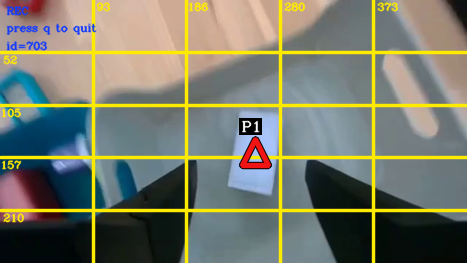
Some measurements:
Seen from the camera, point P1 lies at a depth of 20.7 centimeters.
